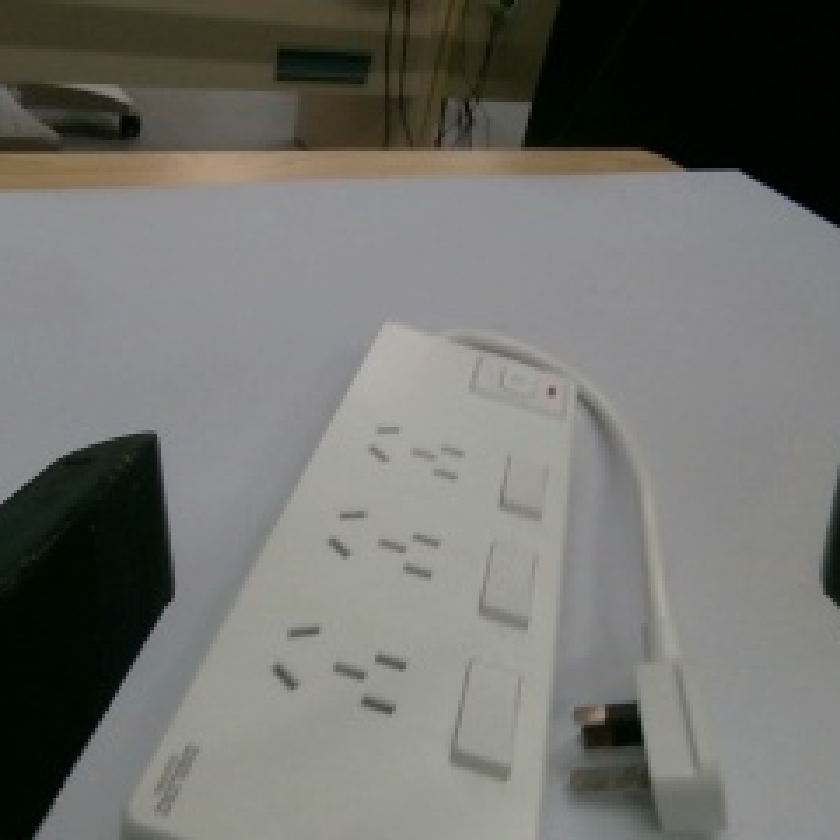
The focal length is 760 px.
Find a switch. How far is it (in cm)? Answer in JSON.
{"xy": [491, 691], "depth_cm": 19.1}
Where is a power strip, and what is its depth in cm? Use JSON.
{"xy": [358, 729], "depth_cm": 17.6}
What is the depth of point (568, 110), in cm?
149.8
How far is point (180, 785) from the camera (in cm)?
15.8
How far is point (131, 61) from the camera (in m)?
1.411
